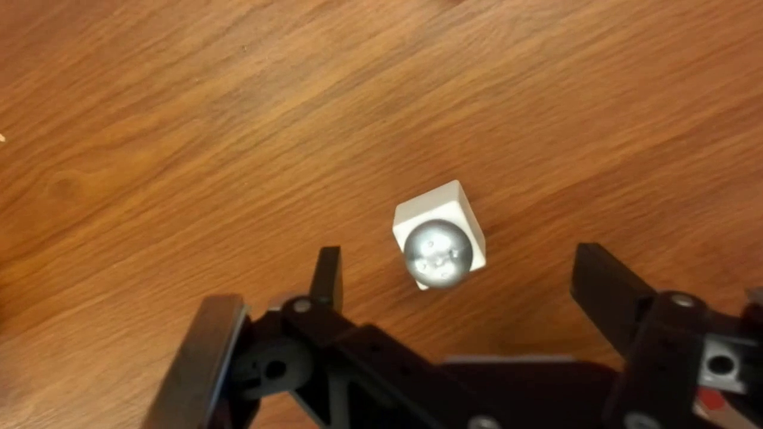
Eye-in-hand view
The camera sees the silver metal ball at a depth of 0.176 meters.
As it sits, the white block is 0.053 meters tall.
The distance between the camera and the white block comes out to 0.189 meters.
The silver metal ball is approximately 0.028 meters in width.
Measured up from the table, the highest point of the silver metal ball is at 0.067 meters.
